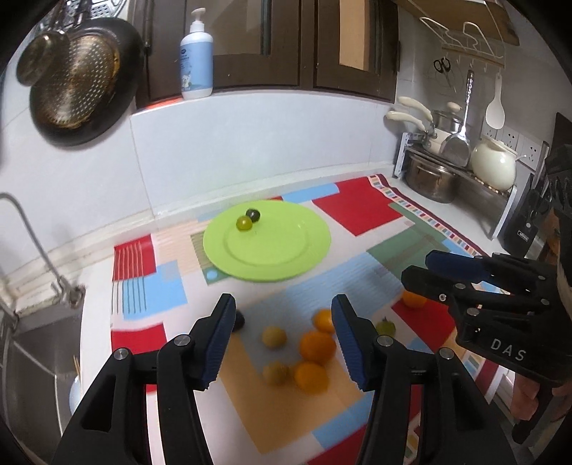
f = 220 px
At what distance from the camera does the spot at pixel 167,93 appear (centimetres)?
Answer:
I'd estimate 30.7 centimetres.
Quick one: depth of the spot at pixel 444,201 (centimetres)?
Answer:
The spot at pixel 444,201 sits about 54.5 centimetres away.
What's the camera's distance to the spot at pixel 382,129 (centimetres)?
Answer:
Somewhere near 54.3 centimetres.
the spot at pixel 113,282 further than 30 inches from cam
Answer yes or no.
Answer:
no
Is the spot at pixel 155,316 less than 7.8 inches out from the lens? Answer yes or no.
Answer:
no
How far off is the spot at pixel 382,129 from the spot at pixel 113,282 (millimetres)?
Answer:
approx 753 millimetres
